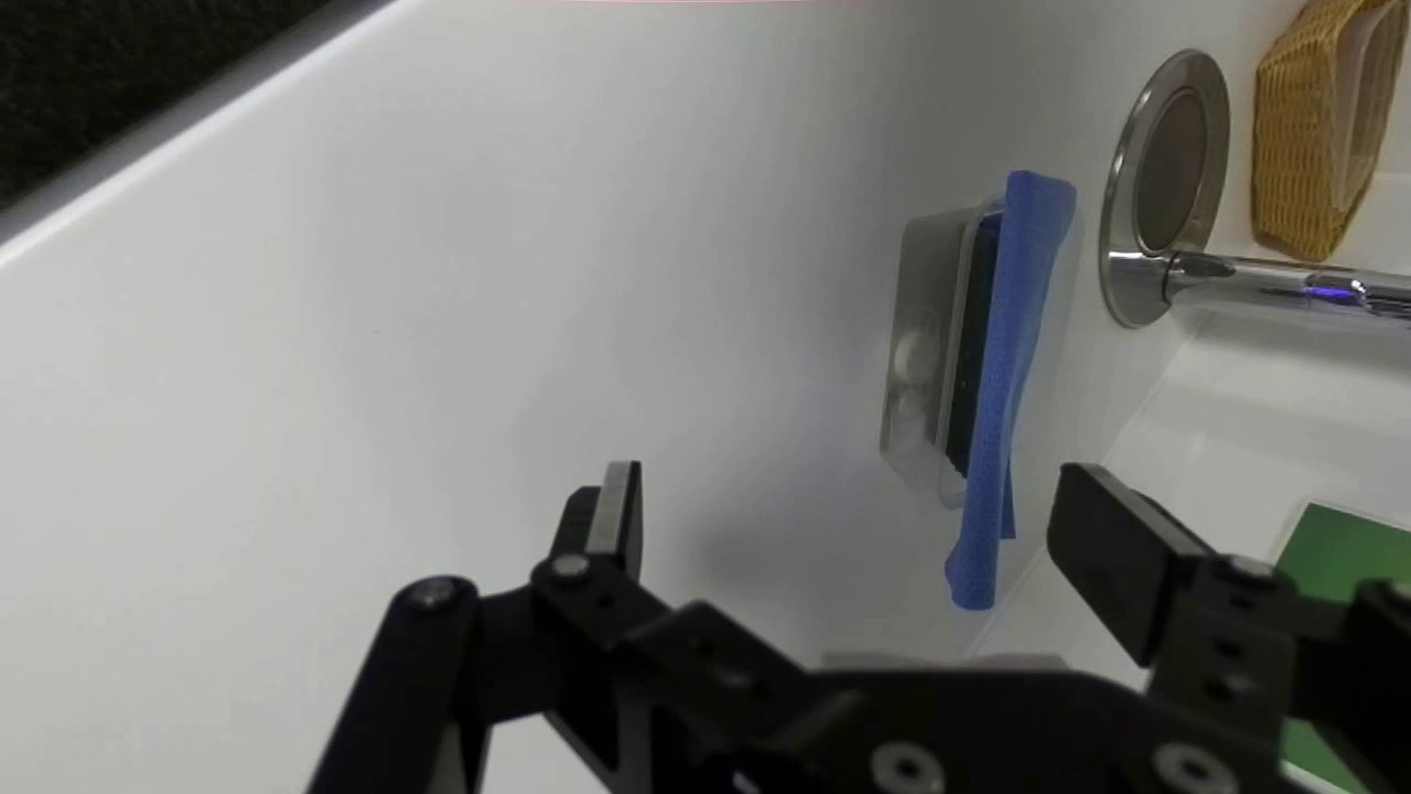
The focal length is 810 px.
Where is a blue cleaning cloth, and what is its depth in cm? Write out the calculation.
Location: (1041, 196)
Edges: (965, 607), (1044, 177)
Size in the image = sqrt((1044 - 965)^2 + (607 - 177)^2) = 437 px
Real size: about 20.3 cm
Depth = focal length * real size / size in the image = 810 * 20.3 / 437 = 37.6 cm
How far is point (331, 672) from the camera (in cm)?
29.1
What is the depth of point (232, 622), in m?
0.27
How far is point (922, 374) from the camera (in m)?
0.47
